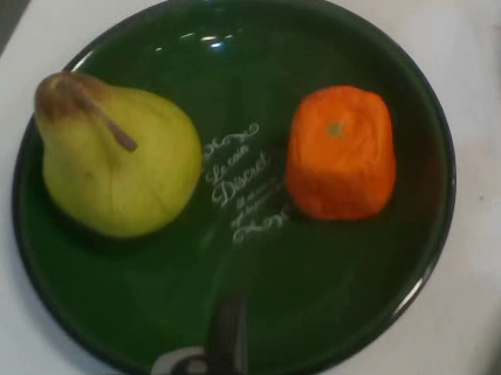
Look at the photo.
point-to-point distance the orange fruit near column 340, row 152–the green plate near column 151, row 301: 12 centimetres.
the pear near column 114, row 167 width: 8 centimetres.
required jaw opening for the orange fruit near column 340, row 152: 5 centimetres.
